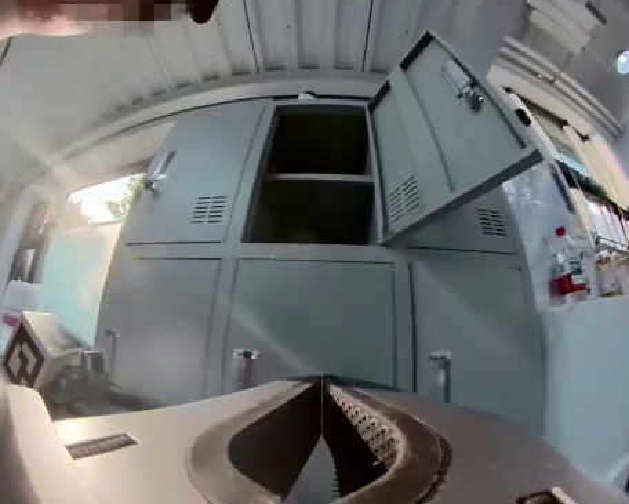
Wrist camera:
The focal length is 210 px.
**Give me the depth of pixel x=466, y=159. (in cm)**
Roughly 22.1 centimeters

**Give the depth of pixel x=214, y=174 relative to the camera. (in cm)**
Roughly 43.2 centimeters

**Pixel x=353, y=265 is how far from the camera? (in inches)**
Roughly 13.1 inches

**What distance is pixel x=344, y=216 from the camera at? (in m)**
Roughly 0.578 meters

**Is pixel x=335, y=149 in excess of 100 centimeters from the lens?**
No

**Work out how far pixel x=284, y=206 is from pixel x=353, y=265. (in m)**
Roughly 0.299 meters

